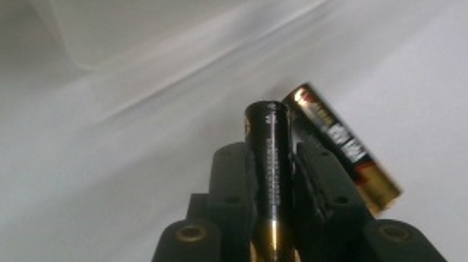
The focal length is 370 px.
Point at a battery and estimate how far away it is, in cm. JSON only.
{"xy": [321, 131], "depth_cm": 12.3}
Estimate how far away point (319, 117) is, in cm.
12.4
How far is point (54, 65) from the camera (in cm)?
12.3
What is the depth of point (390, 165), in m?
0.139
